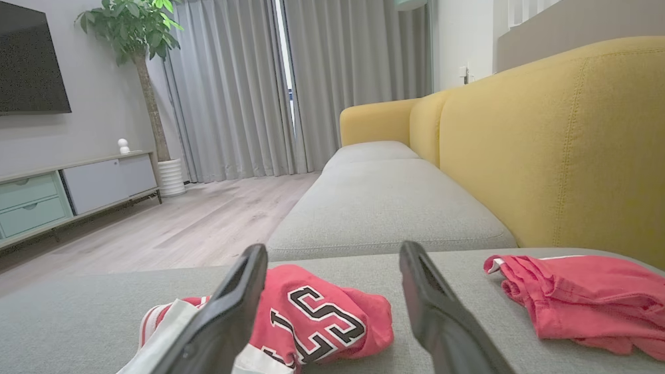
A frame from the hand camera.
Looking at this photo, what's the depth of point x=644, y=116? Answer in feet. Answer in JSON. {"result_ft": 1.7}
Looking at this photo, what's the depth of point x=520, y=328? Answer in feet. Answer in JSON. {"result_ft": 1.0}
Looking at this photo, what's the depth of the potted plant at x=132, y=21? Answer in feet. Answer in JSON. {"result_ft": 9.6}
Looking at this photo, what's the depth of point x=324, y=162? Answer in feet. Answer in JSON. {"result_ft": 12.6}
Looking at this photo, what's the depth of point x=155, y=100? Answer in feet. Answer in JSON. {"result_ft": 10.9}
